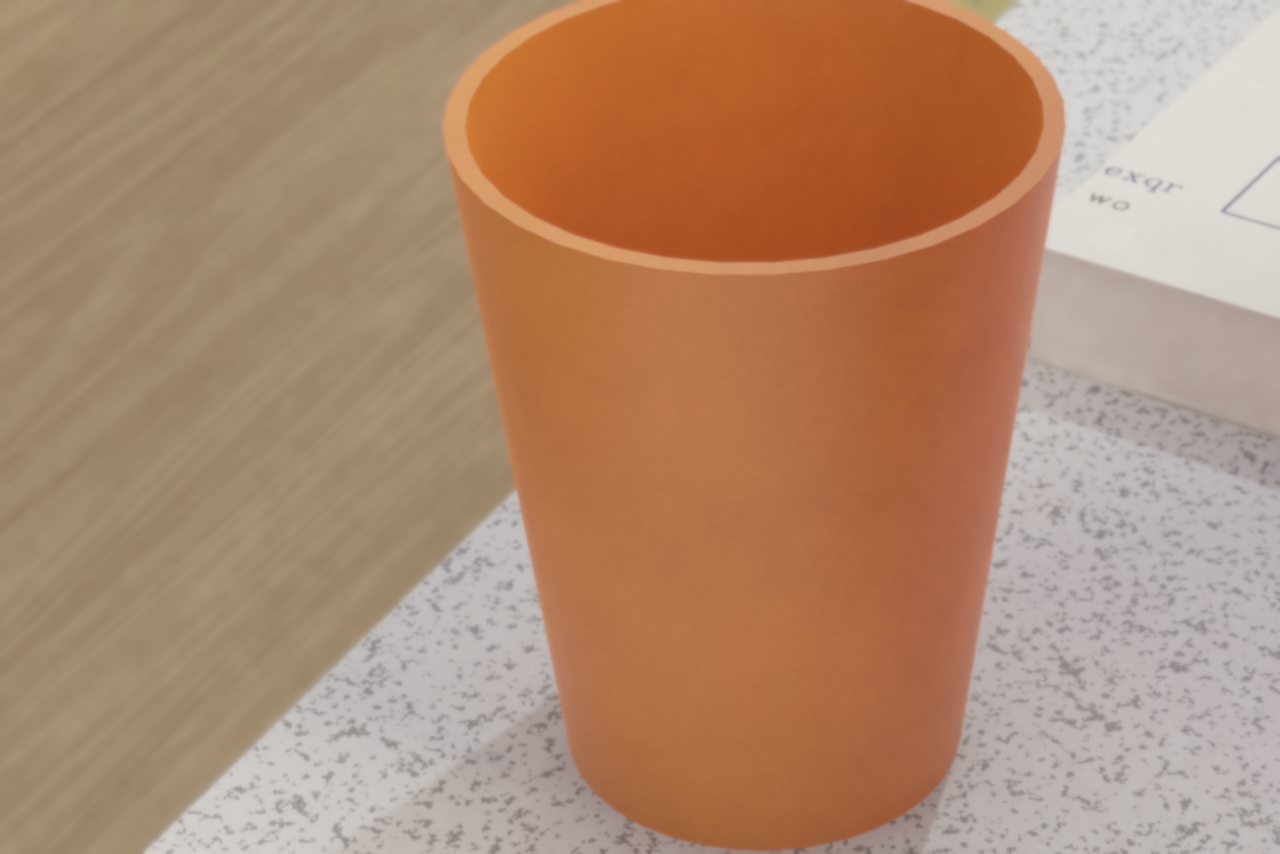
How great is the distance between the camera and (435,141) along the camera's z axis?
42.10 inches

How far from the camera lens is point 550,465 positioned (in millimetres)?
554

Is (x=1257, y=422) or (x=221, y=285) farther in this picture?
(x=221, y=285)

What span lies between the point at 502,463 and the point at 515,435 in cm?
59.1

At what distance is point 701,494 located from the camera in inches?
21.26

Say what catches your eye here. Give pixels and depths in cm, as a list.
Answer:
- cup [758, 408]: 52.9 cm

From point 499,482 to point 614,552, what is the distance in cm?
59.9

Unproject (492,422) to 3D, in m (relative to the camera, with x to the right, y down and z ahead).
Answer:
(-0.042, -0.001, 1.139)

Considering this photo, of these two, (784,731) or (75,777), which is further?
(75,777)

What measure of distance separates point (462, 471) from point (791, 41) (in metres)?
0.553

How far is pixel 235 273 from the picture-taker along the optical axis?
3.272 feet

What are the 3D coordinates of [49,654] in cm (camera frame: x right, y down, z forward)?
(-14.3, 5.5, 96.6)

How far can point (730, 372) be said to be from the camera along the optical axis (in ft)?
1.723

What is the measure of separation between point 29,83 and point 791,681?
1.281 ft

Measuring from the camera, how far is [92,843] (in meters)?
1.006

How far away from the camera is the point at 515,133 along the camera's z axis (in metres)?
0.572

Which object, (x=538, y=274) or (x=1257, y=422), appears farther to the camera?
(x=1257, y=422)

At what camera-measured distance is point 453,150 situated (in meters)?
0.544
